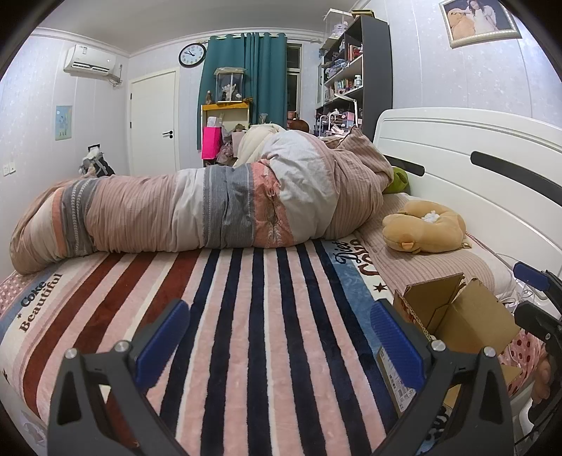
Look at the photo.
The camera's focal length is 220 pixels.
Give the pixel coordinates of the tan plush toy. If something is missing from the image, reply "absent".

(425, 228)

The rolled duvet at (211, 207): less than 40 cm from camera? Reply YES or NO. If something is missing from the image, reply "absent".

NO.

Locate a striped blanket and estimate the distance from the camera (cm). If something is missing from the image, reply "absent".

(246, 316), 43.5 cm

